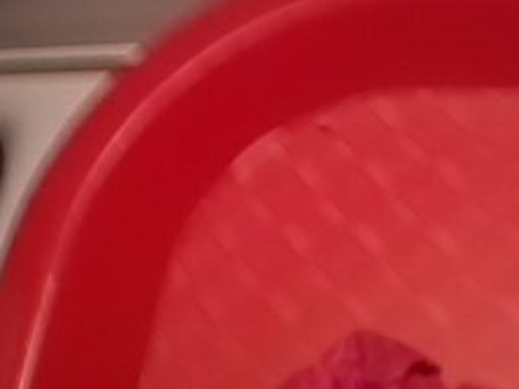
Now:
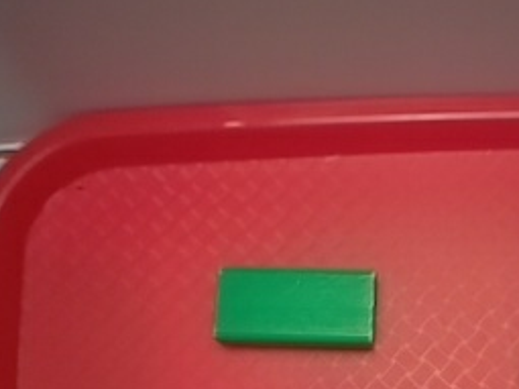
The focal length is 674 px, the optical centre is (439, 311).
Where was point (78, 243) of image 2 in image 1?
[306, 266]
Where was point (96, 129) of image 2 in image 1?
out of view
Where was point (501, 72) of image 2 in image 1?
out of view
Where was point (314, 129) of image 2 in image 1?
out of view
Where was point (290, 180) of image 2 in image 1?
out of view
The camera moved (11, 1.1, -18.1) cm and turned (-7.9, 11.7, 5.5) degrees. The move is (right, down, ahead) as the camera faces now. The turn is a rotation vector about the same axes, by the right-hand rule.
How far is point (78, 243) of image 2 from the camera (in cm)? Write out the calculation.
In image 1: (306, 266)
Lens distortion: too large to triangulate
Depth ≈ 27.7 cm
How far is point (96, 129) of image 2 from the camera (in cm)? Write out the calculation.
In image 1: out of view, so can't triangulate
Depth ≈ 27.2 cm
